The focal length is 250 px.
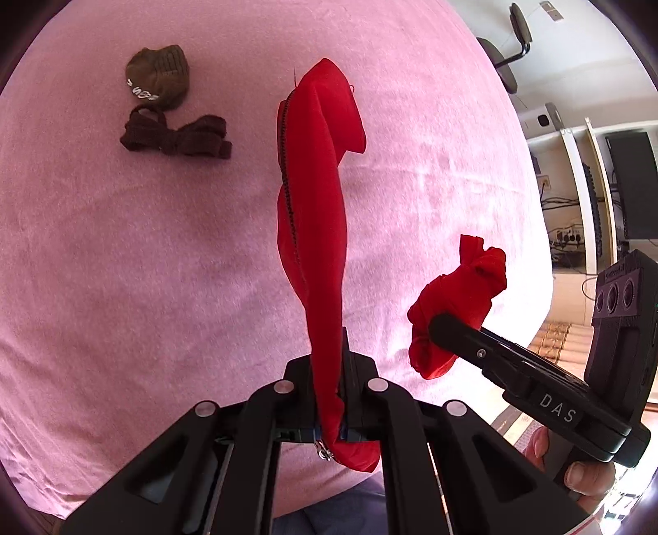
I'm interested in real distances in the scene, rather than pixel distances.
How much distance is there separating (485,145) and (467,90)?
124mm

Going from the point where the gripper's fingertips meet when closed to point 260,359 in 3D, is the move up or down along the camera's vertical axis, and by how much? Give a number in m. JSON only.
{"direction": "down", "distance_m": 0.040}

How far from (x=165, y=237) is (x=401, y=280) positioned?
233 millimetres

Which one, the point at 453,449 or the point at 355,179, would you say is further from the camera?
the point at 355,179

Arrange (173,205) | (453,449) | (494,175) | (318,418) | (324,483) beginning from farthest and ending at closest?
(494,175)
(324,483)
(173,205)
(318,418)
(453,449)

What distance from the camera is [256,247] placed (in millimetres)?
211

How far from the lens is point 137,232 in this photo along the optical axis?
169 mm

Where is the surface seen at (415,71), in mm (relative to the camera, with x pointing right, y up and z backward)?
(132, 312, -279)

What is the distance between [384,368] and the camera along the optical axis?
0.256m

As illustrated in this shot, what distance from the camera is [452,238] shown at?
29.2cm

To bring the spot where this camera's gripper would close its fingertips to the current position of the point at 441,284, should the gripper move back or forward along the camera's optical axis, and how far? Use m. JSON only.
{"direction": "forward", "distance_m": 0.028}

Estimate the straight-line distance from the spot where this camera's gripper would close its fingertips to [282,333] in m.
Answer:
0.099

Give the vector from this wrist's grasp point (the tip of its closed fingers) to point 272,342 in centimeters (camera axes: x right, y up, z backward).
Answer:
(-5.0, -2.4, -8.5)

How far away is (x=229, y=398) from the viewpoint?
200mm

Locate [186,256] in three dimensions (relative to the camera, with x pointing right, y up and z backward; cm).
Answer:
(-12.0, 1.6, -18.8)

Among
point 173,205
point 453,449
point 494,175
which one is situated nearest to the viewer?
point 453,449

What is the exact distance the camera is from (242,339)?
0.206 metres

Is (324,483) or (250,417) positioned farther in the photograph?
(324,483)

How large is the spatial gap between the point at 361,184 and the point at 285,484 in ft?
1.134

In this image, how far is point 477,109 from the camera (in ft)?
1.095

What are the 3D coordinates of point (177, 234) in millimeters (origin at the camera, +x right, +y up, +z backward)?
(-129, 34, -184)

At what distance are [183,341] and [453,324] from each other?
20.9cm

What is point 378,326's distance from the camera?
0.828 feet

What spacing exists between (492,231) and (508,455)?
36.7 centimetres

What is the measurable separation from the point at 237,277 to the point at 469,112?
1.453ft

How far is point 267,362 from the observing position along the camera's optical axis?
0.214 m

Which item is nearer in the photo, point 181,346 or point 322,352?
point 322,352
